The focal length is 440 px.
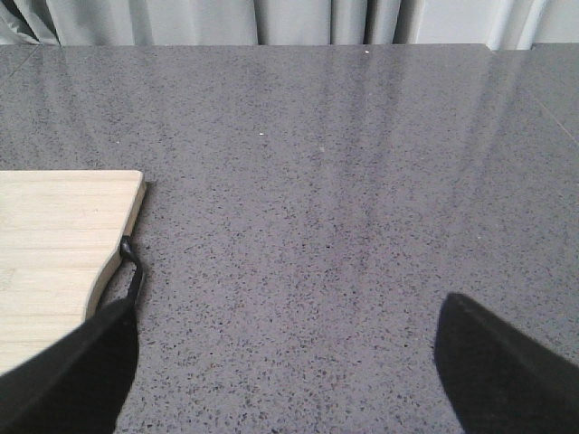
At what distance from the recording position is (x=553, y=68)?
24.85 inches

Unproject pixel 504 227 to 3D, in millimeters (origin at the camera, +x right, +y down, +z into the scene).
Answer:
(185, 17, 390)

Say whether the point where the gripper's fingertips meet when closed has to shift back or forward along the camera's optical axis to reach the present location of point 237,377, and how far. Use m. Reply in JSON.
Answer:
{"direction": "forward", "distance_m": 0.167}

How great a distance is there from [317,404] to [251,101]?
38.1cm

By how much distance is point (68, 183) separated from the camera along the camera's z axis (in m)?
0.395

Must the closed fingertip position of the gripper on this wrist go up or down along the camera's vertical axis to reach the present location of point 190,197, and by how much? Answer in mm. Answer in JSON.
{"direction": "up", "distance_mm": 41}

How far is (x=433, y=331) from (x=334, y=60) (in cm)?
44.8

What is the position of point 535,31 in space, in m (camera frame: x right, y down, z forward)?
(0.363, -0.265, 0.670)

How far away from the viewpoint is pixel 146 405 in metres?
0.270

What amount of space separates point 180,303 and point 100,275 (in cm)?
6.0

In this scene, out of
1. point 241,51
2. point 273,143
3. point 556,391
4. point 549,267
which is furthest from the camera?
point 241,51

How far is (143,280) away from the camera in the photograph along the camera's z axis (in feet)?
1.115

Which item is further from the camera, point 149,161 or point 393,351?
point 149,161

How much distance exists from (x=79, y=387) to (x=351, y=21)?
674mm

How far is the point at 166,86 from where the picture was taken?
1.888ft

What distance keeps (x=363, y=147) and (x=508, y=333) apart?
399 millimetres

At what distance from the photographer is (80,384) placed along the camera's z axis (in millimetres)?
84

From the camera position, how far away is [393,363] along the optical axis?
11.52 inches

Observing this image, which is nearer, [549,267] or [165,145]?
[549,267]

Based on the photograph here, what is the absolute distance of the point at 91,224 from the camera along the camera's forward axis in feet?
1.174

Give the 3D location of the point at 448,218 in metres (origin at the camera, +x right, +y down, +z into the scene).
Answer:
(0.139, 0.010, 0.398)

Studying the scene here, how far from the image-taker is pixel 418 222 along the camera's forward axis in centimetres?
39.3

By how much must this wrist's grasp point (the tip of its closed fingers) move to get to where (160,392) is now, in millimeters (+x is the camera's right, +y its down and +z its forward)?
(-83, 83, 159)

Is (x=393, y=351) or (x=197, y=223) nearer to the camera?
(x=393, y=351)

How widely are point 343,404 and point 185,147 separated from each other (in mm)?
309

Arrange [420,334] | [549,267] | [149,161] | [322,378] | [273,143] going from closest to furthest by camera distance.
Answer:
[322,378]
[420,334]
[549,267]
[149,161]
[273,143]

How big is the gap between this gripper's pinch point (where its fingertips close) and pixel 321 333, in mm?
200
